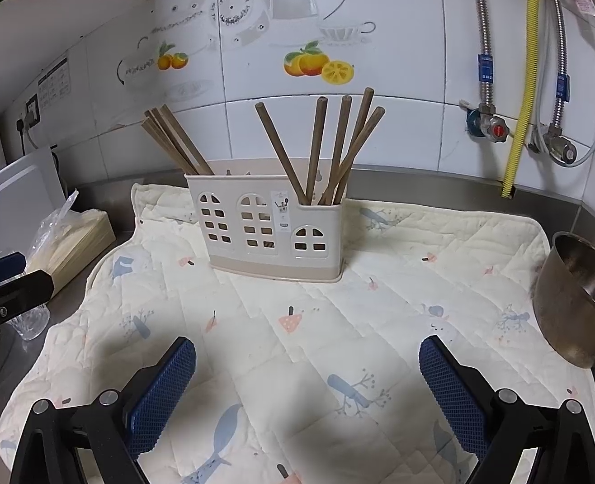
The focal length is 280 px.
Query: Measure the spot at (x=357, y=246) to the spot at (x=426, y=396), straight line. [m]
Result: Around 0.246 m, point to point.
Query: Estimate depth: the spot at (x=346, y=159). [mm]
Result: The camera is 244 mm from the spot at (x=346, y=159).
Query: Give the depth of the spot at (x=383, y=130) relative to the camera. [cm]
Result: The depth is 37.2 cm.
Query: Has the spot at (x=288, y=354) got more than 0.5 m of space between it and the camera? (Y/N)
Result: N
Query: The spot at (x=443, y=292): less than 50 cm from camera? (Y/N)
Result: Y
